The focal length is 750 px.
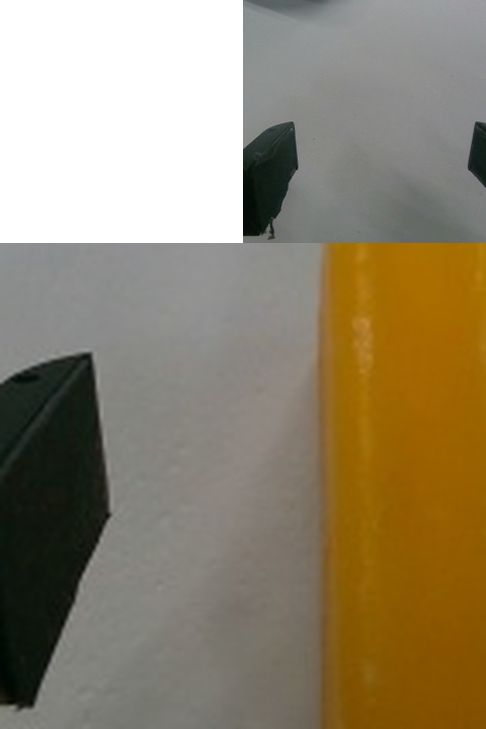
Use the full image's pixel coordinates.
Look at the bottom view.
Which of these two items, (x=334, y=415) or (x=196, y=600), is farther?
(x=196, y=600)

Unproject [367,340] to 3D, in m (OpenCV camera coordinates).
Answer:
(0.021, -0.024, 0.121)

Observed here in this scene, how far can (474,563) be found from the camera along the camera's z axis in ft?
0.367

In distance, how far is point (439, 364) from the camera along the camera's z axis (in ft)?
0.391

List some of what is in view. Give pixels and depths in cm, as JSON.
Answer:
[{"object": "flat yellow-orange foam block", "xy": [429, 532], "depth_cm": 11.4}]

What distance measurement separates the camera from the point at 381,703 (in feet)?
0.358

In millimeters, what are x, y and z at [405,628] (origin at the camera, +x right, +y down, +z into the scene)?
(24, 21, 111)

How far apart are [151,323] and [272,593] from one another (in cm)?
7.5

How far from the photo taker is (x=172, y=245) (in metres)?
0.195

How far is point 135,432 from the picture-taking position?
0.607ft

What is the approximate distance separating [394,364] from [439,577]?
0.114 feet

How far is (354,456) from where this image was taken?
11.8 centimetres

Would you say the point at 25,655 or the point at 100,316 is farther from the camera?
the point at 100,316

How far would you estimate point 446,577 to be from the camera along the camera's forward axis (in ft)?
0.367

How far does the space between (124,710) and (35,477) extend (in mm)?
100

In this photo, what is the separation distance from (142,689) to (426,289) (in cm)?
10.8

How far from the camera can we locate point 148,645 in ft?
0.573

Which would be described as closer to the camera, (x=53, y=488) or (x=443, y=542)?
(x=53, y=488)
